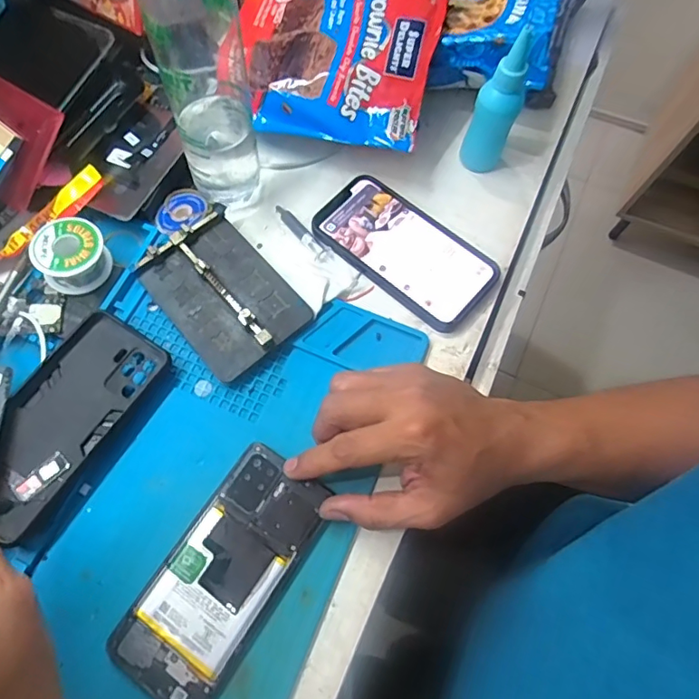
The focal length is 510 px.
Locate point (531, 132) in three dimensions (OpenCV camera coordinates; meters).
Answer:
(0.167, -0.202, 0.490)

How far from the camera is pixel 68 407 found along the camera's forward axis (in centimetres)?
35.4

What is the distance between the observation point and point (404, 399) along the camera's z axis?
0.32m

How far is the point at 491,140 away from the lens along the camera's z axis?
1.437 feet

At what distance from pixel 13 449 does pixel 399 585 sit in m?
0.39

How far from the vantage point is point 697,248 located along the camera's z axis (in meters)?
1.27

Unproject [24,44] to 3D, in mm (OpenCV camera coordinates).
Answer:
(-307, -288, 451)

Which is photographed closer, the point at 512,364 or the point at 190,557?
the point at 190,557

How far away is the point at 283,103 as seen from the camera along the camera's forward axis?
0.44 m

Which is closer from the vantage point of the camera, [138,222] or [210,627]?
[210,627]

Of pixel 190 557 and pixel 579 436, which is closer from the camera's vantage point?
pixel 190 557

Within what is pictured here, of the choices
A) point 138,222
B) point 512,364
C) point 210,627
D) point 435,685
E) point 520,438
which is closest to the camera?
point 210,627

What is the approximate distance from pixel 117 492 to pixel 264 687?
6.22 inches

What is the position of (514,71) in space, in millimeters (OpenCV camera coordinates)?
(119, -203, 382)

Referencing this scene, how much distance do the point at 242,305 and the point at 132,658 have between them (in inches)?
9.65

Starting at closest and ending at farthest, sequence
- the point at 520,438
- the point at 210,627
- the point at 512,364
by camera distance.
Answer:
the point at 210,627, the point at 520,438, the point at 512,364

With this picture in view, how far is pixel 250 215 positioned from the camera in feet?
1.47

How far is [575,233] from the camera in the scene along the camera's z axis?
132.8 cm

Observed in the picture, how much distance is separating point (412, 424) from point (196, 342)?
0.585 feet

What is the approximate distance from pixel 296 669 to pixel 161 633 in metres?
0.09

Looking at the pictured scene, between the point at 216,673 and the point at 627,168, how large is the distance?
1695mm

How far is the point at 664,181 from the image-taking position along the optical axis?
3.864ft

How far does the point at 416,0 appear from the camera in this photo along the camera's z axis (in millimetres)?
435
